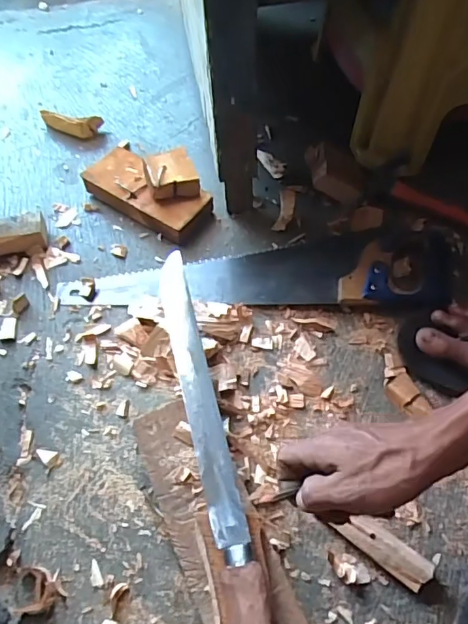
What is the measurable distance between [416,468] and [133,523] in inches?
11.37

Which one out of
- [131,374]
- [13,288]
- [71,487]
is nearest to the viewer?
[71,487]

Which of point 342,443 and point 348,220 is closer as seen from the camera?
point 342,443

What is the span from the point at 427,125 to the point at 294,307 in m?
0.302

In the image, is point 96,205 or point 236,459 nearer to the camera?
point 236,459

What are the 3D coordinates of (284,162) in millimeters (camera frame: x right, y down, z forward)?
(75, -220, 735)

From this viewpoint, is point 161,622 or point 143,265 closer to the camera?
point 161,622

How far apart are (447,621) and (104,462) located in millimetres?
358

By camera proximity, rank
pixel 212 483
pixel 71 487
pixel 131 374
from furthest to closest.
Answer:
pixel 131 374
pixel 71 487
pixel 212 483

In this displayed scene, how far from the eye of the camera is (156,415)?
51.8 centimetres

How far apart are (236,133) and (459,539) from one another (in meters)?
0.498

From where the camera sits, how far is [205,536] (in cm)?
43.8

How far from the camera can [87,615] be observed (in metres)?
0.454

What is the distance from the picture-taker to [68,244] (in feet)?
2.192

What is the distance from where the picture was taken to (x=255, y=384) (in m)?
0.571

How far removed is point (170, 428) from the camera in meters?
0.513

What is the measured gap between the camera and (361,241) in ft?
2.117

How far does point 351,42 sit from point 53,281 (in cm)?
51.5

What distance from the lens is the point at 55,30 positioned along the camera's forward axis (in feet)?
2.989

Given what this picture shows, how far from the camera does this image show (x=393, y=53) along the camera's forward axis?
2.228 feet

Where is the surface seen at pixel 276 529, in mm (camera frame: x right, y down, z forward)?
(42, 213, 488)

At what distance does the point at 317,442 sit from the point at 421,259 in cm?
35.1

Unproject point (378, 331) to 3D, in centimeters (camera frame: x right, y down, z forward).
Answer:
(17.5, 2.4, 60.1)
